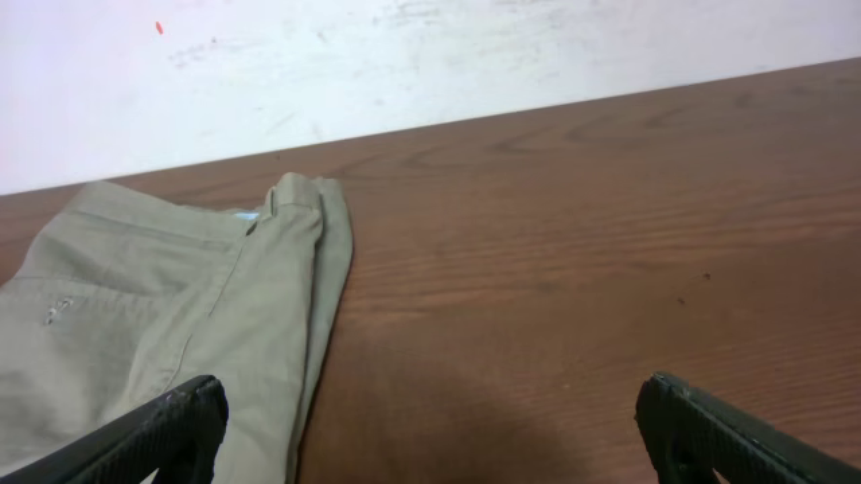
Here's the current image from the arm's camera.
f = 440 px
What's the spacing between the jaw tips and the khaki-green shorts at (163, 293)? Roughly is fine.

roughly 31 cm

